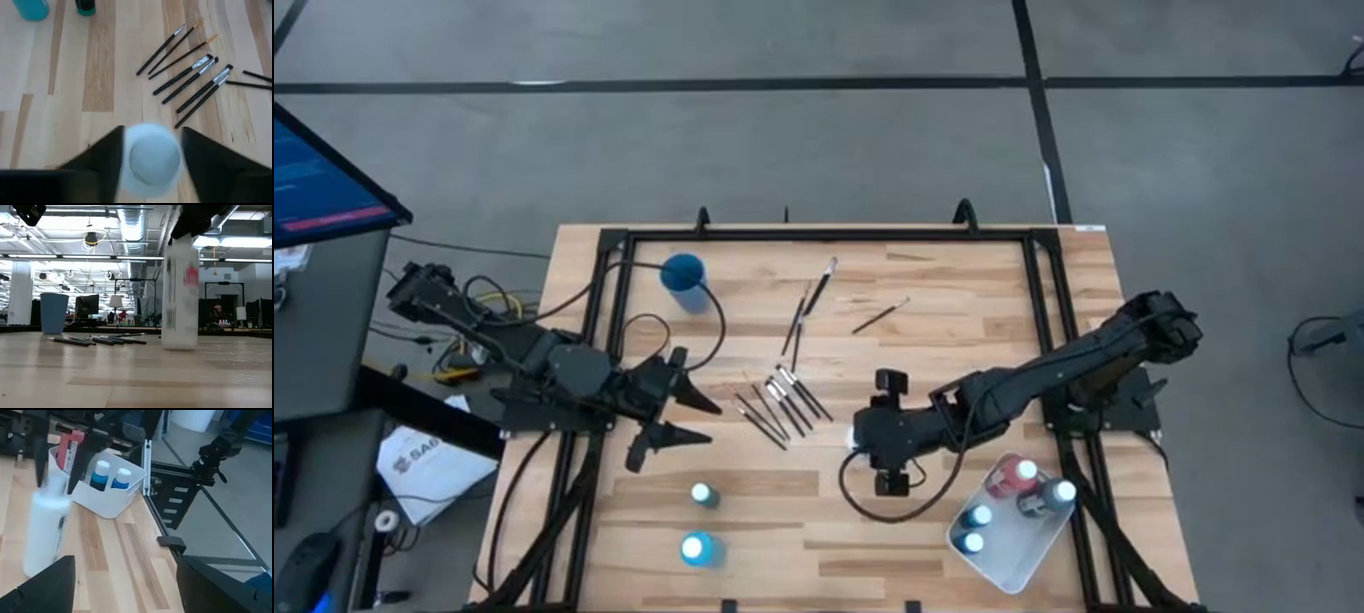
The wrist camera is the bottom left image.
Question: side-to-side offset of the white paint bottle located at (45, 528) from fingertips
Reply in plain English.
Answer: The arm's lateral step to align the jaws with the white paint bottle located at (45, 528) is 9.0 centimeters left.

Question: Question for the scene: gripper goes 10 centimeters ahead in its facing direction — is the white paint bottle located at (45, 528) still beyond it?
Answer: yes

